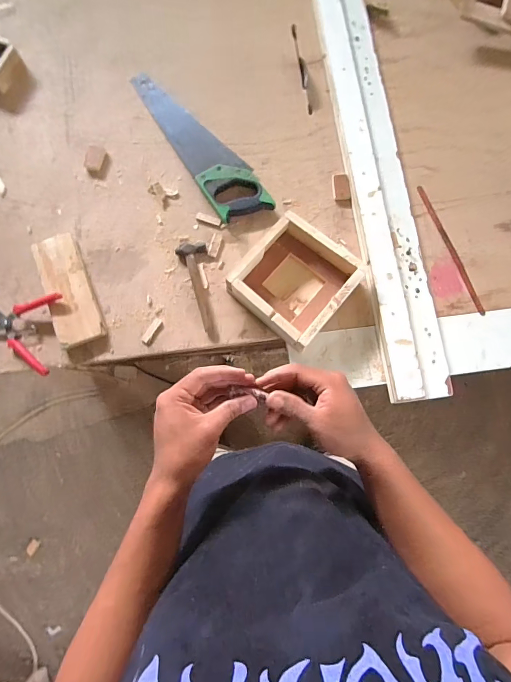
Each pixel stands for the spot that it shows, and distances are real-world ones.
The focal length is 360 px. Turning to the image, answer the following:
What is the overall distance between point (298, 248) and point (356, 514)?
50.9cm

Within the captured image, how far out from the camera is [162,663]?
0.785 feet

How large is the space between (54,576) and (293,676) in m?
1.459

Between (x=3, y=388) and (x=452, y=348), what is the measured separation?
1529mm

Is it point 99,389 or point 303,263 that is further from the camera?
point 99,389

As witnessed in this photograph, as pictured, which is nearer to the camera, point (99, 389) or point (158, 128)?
point (158, 128)

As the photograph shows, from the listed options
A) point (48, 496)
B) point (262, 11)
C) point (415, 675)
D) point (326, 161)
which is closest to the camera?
point (415, 675)

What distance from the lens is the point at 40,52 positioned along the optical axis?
0.809m

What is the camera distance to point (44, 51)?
81.1 cm

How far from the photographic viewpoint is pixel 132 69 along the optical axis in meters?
0.829

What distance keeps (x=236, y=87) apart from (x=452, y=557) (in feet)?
3.191

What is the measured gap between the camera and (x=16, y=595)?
1284mm

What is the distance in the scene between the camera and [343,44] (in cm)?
81.4

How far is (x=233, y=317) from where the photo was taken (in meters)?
0.720

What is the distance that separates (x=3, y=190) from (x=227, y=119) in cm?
50.3

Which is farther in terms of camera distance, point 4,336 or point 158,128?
point 158,128

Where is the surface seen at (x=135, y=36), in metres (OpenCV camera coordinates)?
(-0.284, -0.724, 0.852)

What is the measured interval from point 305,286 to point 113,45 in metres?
0.735

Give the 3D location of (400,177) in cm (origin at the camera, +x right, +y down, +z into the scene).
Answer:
(30.8, -34.8, 76.2)

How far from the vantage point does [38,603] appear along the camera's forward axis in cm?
127.7

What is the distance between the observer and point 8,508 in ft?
4.331

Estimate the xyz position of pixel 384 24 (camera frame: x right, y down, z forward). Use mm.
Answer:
(306, -753, 853)

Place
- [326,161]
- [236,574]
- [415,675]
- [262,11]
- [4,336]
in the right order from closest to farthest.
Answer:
[415,675]
[236,574]
[4,336]
[326,161]
[262,11]
